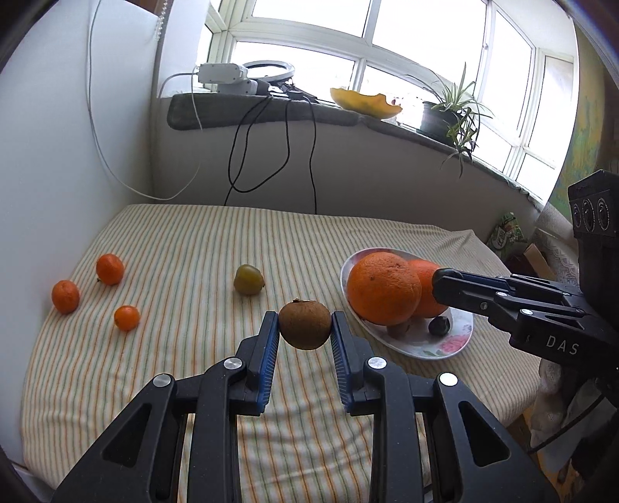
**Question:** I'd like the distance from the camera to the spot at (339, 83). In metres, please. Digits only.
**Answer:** 1.026

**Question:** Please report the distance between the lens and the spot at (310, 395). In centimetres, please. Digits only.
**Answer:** 17.4

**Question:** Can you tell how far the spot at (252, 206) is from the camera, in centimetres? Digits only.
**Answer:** 53.9

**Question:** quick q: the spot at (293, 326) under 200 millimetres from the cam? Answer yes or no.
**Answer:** Yes.

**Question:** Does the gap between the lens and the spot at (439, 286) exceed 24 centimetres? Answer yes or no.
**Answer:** No.

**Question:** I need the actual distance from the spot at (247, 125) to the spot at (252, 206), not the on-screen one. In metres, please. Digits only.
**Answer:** 0.189

